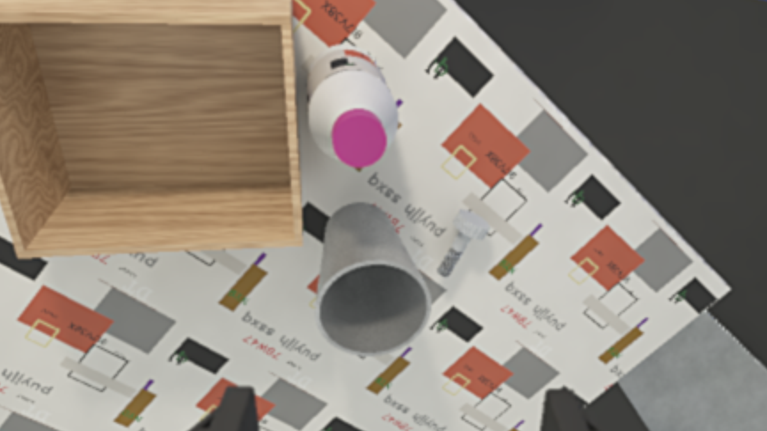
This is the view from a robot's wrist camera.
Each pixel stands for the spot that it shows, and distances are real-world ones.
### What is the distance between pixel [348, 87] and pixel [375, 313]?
6.9 inches

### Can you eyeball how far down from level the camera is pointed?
62°

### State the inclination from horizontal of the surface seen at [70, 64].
0°

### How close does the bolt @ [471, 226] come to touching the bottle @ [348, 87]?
4.2 inches

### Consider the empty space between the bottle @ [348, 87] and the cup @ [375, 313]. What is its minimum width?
2.3 inches

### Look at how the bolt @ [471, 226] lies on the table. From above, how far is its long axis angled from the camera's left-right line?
64°

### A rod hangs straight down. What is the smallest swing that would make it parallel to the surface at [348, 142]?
90°

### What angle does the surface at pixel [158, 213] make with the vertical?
0°

